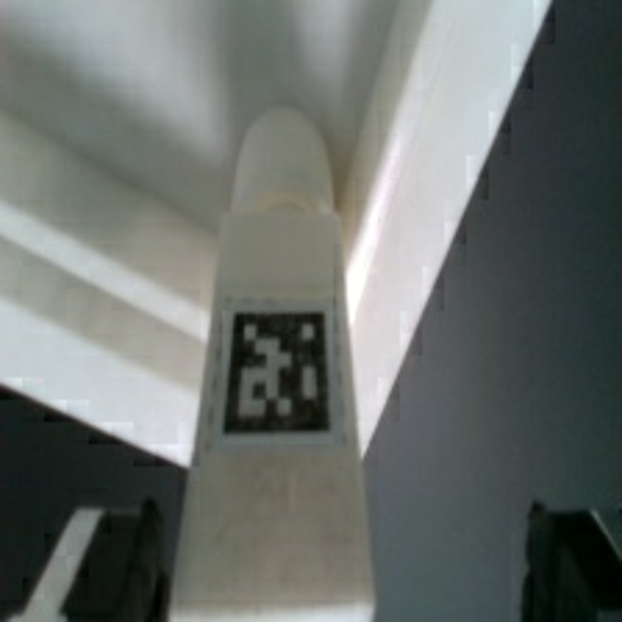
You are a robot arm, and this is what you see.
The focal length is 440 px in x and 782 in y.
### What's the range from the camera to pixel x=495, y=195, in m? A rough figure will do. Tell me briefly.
Close to 0.16 meters.

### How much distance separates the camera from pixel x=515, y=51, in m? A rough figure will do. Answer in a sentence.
That's 0.11 meters.

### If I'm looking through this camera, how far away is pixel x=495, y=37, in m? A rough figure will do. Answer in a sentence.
Pixel x=495, y=37 sits about 0.11 meters away.

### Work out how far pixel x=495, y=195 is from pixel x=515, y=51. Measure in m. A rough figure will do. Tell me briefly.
roughly 0.05 meters

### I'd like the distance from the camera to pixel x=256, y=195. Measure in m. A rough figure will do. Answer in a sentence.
I'd say 0.12 meters.

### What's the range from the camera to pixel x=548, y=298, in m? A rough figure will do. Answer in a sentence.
It's 0.17 meters away.

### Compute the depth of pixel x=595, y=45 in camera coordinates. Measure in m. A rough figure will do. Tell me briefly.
Approximately 0.14 meters.

